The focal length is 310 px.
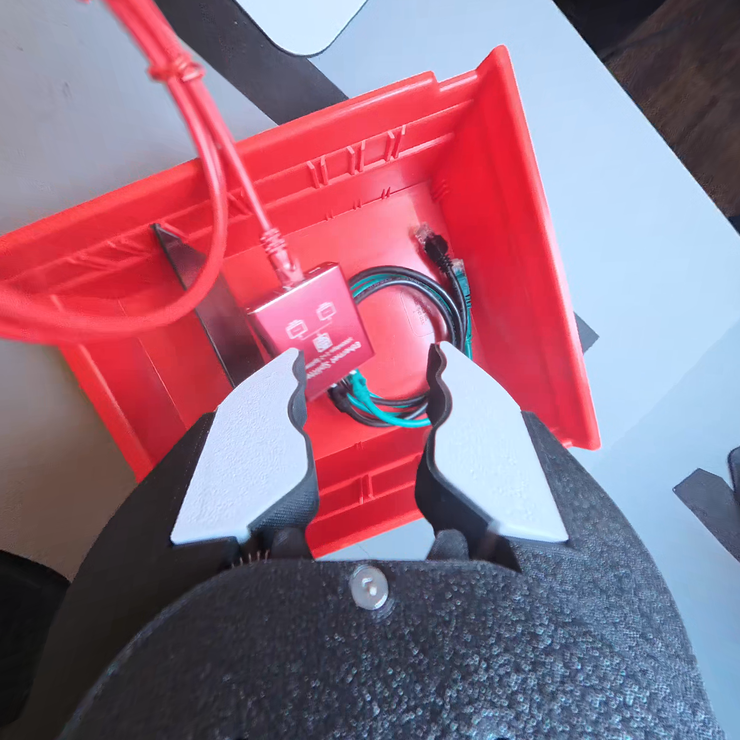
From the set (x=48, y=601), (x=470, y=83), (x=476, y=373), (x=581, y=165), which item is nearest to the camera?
(x=476, y=373)

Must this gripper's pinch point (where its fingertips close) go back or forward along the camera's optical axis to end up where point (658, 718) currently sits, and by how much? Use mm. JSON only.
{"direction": "back", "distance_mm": 106}

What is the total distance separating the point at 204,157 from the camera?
0.132 meters

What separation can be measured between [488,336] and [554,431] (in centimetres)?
8.6

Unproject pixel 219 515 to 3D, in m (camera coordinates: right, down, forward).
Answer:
(-0.031, 0.030, 0.064)

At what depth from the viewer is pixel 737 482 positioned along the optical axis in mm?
335

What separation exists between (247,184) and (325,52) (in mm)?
165

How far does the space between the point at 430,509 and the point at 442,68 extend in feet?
0.990

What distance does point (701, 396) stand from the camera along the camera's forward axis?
0.315 metres

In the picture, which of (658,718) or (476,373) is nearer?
(658,718)

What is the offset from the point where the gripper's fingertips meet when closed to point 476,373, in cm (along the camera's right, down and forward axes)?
(3.8, 1.0, -3.6)

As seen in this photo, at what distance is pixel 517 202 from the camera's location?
0.166m

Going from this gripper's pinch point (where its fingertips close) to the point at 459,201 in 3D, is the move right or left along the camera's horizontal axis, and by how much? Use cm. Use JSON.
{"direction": "right", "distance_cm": 6.3}

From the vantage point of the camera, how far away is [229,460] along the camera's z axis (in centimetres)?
7.6

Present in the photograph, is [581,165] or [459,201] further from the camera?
[581,165]

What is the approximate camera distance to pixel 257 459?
0.076 m

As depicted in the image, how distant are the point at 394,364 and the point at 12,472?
338mm

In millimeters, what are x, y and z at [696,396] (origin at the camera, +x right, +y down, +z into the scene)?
(331, 27, 315)

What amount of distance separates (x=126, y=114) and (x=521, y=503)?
1.090ft

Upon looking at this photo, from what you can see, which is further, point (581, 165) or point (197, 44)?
point (581, 165)

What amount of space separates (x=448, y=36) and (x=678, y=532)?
526 millimetres

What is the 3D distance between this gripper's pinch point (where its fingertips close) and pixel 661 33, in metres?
1.436

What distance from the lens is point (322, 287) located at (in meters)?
0.162

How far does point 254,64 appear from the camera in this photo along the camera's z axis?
221 millimetres

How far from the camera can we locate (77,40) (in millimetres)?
211

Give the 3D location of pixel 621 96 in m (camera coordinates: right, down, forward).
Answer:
(0.196, -0.213, 0.241)

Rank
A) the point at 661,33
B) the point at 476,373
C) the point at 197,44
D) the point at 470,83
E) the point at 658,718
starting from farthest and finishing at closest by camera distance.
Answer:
the point at 661,33, the point at 197,44, the point at 470,83, the point at 476,373, the point at 658,718
